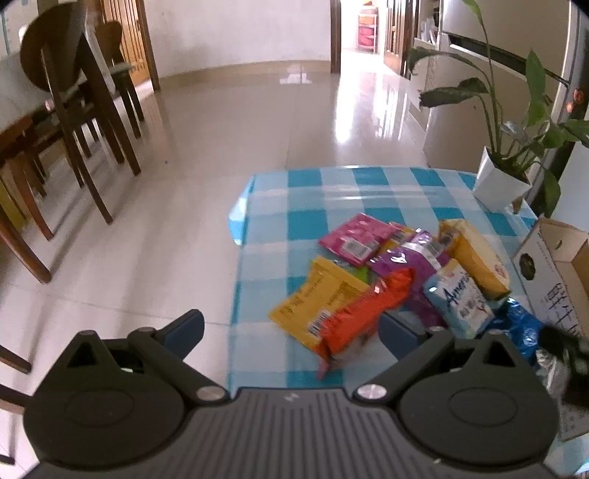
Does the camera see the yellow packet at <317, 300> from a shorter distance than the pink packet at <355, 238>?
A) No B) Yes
B

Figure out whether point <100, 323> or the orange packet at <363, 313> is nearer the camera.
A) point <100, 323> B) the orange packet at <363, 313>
B

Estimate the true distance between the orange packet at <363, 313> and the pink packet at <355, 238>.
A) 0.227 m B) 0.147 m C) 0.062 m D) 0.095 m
B

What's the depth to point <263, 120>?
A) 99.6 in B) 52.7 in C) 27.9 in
B

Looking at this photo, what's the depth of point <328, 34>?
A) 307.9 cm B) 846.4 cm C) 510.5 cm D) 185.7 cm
D

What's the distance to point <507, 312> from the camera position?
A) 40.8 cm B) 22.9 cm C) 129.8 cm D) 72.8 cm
B

